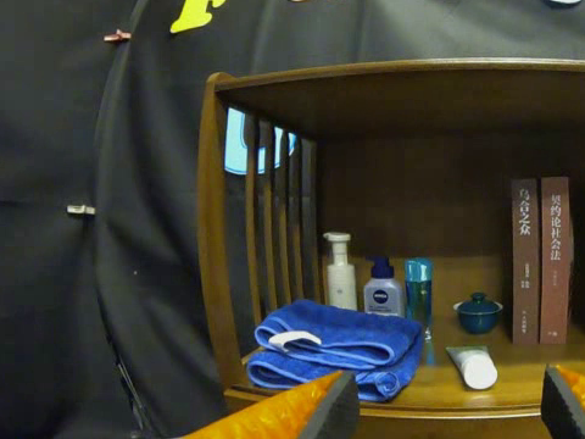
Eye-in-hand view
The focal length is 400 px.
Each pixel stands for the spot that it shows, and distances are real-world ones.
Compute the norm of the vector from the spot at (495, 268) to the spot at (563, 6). around 99.5 cm
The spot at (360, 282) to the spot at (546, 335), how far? around 33.9 cm
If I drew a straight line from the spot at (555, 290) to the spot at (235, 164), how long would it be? around 93.2 cm
